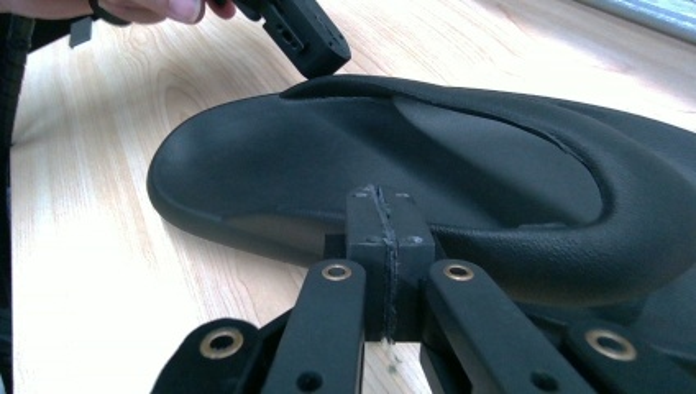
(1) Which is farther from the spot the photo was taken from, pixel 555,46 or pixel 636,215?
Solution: pixel 555,46
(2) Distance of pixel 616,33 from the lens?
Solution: 21.2 cm
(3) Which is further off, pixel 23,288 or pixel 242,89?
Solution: pixel 242,89
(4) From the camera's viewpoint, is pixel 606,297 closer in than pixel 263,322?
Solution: yes
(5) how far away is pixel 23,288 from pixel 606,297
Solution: 26.7 cm
